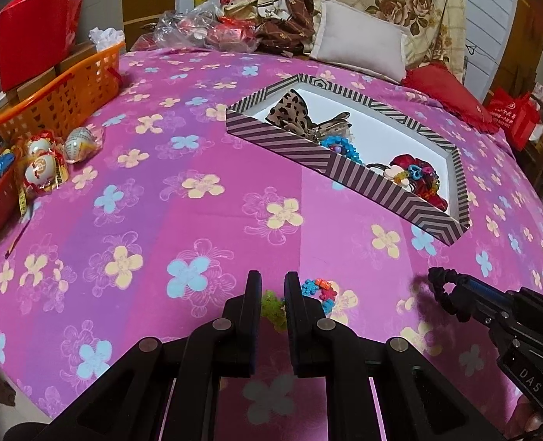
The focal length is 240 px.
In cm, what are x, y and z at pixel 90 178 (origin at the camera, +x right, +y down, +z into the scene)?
(-22.8, -5.3, 23.5)

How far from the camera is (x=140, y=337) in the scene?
0.145 m

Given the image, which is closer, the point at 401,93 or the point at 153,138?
the point at 153,138

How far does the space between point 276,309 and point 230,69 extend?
0.540 metres

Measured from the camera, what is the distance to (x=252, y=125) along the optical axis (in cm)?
27.3

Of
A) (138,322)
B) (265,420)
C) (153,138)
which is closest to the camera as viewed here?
(265,420)

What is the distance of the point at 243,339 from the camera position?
0.244 ft

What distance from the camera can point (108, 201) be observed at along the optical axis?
0.712 feet

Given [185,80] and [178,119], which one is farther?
[185,80]

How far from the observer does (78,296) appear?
0.497ft

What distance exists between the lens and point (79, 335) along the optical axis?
132 mm

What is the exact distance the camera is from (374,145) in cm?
32.9

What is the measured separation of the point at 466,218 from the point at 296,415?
0.266 m

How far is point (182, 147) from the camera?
281 millimetres

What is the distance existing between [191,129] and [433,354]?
39.0 centimetres

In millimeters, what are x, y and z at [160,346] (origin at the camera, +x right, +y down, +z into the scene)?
(-37, 42, 65)

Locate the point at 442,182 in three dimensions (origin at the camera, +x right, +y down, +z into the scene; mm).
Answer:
(268, -60, 302)

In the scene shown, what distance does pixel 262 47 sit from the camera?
74.1 centimetres

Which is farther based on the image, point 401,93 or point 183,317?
point 401,93

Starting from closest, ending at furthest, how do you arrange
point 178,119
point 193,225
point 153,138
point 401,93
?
point 193,225 → point 153,138 → point 178,119 → point 401,93

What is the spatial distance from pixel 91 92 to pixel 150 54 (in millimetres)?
351

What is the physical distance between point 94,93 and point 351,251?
51.0 cm

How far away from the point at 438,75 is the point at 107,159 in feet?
3.503
